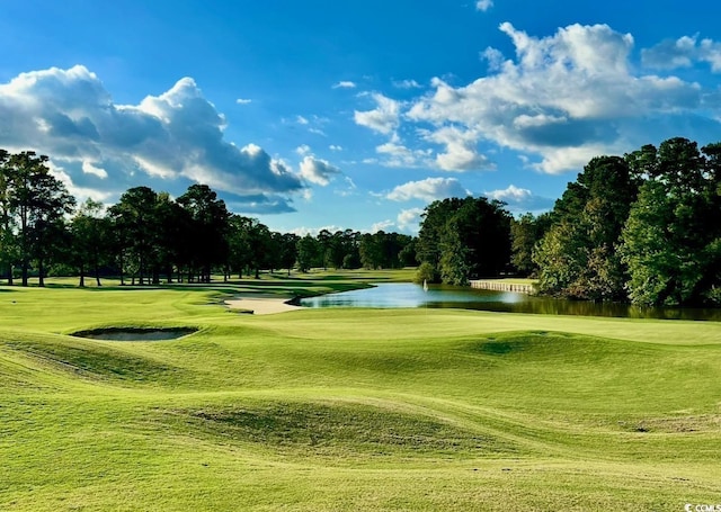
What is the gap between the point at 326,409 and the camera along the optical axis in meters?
11.7

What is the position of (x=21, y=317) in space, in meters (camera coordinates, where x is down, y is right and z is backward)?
(3.88, -21.21, -35.62)

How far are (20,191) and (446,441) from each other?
279ft

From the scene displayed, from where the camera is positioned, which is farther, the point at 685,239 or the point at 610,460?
the point at 685,239

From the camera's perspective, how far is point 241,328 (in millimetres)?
25531

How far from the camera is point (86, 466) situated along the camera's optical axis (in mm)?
7465

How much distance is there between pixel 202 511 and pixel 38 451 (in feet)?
10.5

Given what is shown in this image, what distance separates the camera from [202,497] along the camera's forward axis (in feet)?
21.7

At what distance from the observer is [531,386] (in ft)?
59.4

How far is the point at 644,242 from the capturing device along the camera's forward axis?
60406mm

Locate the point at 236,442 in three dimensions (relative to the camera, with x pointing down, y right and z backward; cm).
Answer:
(317, -211, -963)

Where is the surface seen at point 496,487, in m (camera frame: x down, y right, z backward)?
(3.06, 1.79, -7.49)

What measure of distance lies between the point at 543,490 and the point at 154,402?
7187 mm

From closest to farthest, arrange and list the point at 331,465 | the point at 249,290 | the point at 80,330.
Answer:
the point at 331,465 < the point at 80,330 < the point at 249,290

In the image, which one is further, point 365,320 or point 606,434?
point 365,320

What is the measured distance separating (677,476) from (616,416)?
570cm

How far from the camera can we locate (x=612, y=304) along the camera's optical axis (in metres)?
67.1

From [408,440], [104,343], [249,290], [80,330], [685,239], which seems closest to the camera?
[408,440]

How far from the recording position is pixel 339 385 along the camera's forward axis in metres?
17.2

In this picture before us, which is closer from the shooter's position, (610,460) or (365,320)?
(610,460)

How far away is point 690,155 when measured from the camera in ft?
196

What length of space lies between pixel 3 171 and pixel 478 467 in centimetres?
8811

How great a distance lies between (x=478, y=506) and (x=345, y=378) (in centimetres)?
1153
